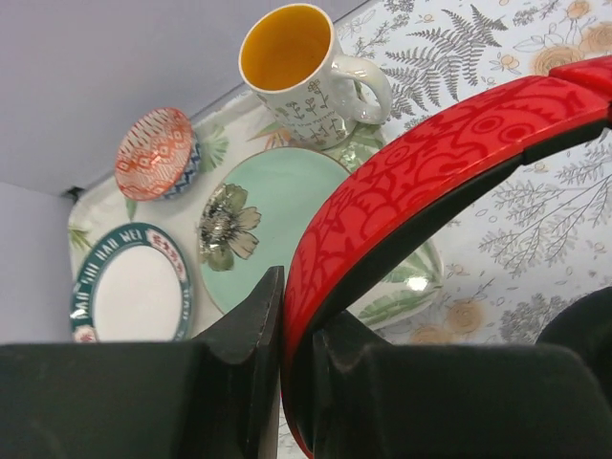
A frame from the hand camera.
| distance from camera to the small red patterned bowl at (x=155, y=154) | 488 mm. |
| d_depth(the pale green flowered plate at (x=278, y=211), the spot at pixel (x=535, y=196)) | 76 mm. |
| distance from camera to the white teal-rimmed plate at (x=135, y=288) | 471 mm. |
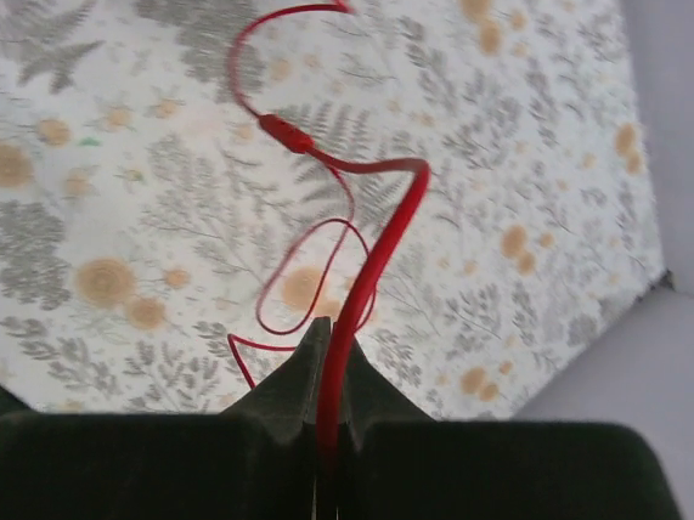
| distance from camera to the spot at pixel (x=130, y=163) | 354 mm. |
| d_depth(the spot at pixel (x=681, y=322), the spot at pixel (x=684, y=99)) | 153 mm. |
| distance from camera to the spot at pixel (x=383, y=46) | 420 mm. |
